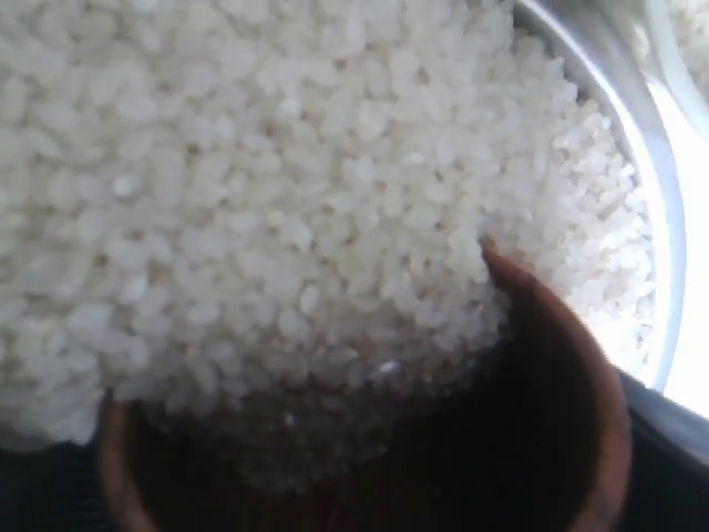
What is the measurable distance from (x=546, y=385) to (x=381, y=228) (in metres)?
0.038

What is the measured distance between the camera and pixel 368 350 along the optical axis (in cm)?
9.1

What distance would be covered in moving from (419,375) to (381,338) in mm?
12

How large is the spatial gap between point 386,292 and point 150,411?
0.131 feet

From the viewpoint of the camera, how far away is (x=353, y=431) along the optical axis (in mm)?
98

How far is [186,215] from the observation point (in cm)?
7.6

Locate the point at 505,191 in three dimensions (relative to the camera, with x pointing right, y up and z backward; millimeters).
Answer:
(28, 10, -101)

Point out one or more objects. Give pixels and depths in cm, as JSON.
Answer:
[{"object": "rice", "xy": [278, 166], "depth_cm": 8.0}]

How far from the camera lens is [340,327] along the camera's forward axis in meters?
0.087

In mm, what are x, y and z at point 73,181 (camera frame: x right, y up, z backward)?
(-36, 8, -70)

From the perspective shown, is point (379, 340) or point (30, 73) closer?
point (30, 73)

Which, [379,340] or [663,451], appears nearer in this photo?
[663,451]

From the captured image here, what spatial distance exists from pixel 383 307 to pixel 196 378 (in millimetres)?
31

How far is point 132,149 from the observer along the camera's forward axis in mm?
72

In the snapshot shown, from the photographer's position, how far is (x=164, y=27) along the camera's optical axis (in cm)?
7.2

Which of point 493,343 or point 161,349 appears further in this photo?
point 493,343

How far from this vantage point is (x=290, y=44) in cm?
7.9

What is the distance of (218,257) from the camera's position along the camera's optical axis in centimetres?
7.8
